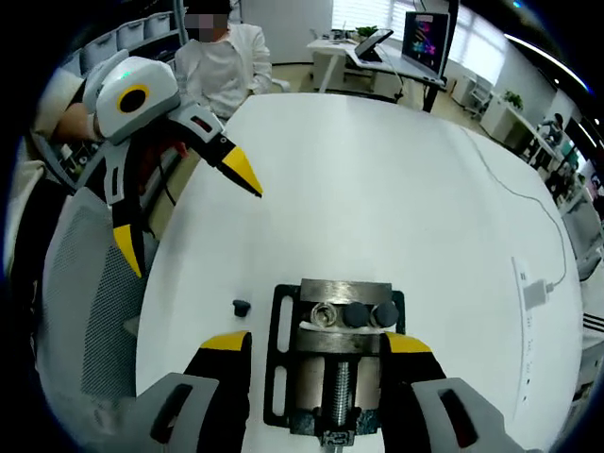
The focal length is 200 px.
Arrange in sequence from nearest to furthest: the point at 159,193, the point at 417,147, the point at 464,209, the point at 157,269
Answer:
the point at 157,269 → the point at 464,209 → the point at 417,147 → the point at 159,193

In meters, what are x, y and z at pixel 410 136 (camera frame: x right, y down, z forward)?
(0.209, -0.222, 0.343)

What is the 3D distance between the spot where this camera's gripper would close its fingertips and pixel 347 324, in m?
0.022

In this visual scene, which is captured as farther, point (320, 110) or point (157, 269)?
point (320, 110)

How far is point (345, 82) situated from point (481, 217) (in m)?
3.178

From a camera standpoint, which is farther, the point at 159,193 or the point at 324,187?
the point at 159,193

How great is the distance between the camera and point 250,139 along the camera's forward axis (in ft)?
1.057

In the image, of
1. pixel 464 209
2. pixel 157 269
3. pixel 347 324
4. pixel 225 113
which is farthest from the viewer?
pixel 225 113

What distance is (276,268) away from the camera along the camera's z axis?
0.211 metres

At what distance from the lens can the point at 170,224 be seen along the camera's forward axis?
0.237m

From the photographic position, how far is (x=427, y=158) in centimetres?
31.1

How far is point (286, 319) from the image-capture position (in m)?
0.185

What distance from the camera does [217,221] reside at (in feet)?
0.783

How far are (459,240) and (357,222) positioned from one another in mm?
158

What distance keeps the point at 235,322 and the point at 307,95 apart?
524mm

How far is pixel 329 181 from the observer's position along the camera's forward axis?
0.270 m

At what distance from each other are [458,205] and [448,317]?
186mm

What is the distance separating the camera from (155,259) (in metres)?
0.213

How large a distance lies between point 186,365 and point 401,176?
1.267 ft

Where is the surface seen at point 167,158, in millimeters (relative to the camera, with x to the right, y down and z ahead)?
(-1159, -676, 1211)

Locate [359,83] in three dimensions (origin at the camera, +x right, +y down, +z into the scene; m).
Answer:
(0.750, -2.465, 2.342)

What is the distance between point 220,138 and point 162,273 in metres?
0.182

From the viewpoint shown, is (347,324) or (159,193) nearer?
(347,324)

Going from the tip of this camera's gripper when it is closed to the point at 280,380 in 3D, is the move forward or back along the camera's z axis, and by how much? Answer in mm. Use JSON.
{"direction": "forward", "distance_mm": 31}

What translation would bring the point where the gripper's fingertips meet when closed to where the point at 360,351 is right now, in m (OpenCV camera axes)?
(0.034, 0.023, 0.009)

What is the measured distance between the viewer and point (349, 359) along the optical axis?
13.6cm

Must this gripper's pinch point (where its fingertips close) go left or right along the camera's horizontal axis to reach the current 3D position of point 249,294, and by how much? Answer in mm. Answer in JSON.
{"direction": "left", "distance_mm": 68}
